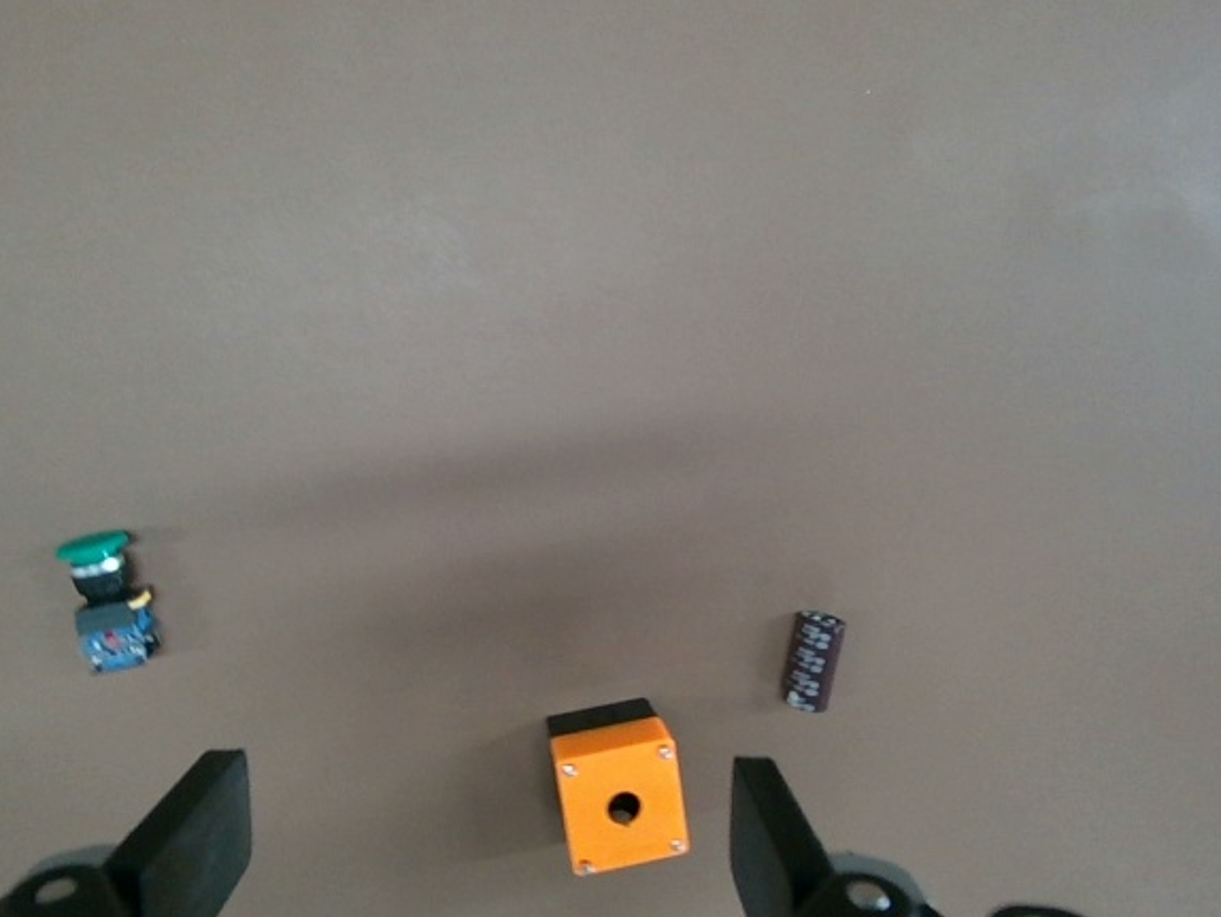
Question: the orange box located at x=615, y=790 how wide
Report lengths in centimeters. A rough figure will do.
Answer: About 8 cm

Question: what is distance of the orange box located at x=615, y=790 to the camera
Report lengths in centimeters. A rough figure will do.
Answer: About 49 cm

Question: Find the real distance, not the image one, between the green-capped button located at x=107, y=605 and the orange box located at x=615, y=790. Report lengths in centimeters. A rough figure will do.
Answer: About 32 cm

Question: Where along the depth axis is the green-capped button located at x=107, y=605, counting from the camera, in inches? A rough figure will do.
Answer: About 19 in

